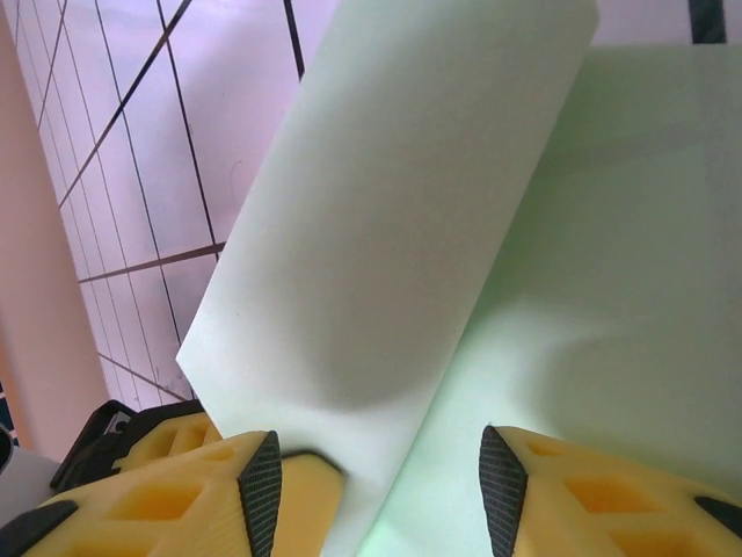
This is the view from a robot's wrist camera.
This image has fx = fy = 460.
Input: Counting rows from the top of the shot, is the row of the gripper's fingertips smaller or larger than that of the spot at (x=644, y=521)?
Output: Smaller.
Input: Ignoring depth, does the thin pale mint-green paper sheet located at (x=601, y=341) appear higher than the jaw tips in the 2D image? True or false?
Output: True.
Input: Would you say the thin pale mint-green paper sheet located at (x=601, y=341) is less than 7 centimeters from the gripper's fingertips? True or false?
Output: True.
